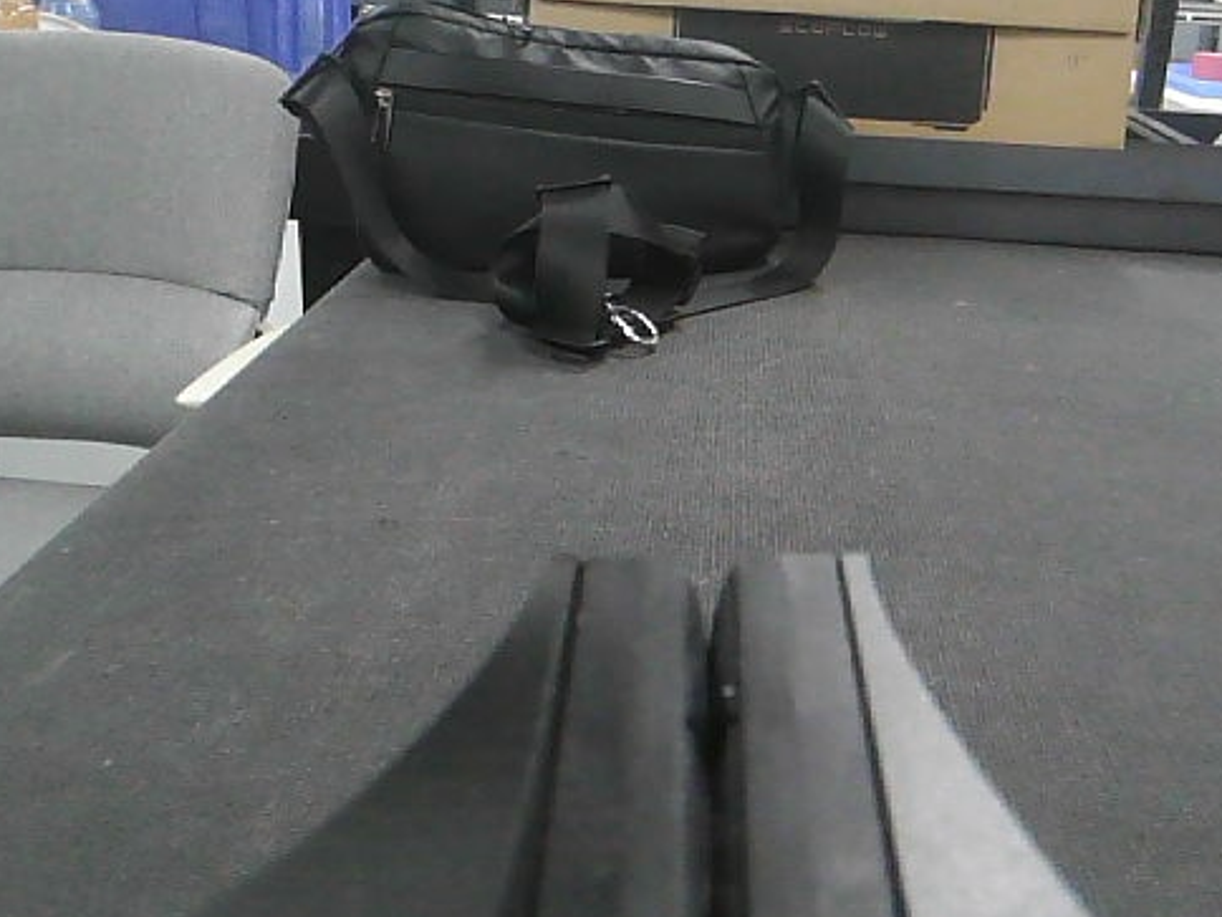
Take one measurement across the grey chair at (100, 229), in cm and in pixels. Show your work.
Actual size ≈ 39.1 cm
Edge pixels: (100, 34), (100, 440)
Size in pixels = 440 - 34 = 406 px
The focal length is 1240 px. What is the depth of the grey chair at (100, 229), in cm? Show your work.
Distance from the camera = focal length × actual size / size in pixels = 1240 × 39.1 / 406 = 119.4 cm
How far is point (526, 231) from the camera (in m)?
0.681
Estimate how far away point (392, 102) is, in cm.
78.1
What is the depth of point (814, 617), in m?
0.097
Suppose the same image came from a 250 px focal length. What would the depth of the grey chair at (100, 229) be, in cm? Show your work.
Distance from the camera = focal length × actual size / size in pixels = 250 × 39.1 / 406 = 24.1 cm
